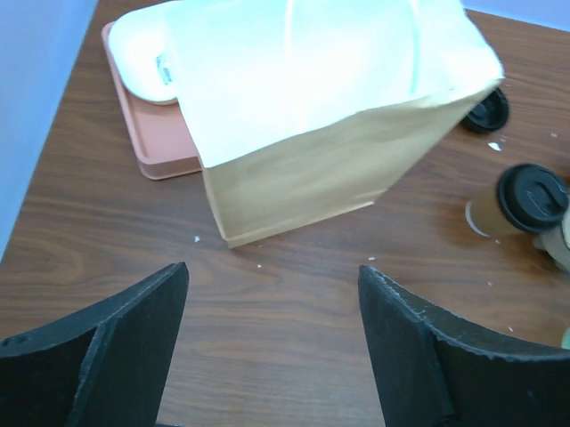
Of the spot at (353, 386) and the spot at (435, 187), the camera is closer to the spot at (353, 386).
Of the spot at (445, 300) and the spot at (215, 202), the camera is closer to the spot at (215, 202).
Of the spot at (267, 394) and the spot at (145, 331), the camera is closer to the spot at (145, 331).
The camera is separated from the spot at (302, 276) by 45.5 centimetres.
